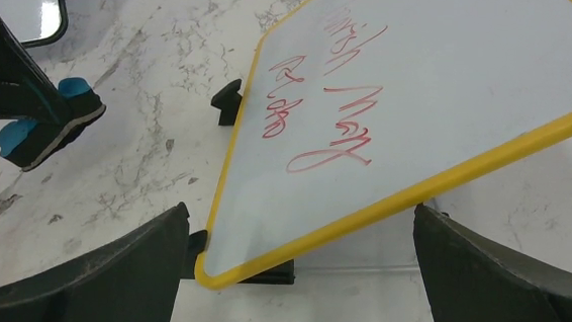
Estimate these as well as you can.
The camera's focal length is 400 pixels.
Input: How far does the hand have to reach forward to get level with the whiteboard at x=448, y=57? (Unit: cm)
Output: 7.6 cm.
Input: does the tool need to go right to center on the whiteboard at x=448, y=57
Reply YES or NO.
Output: YES.
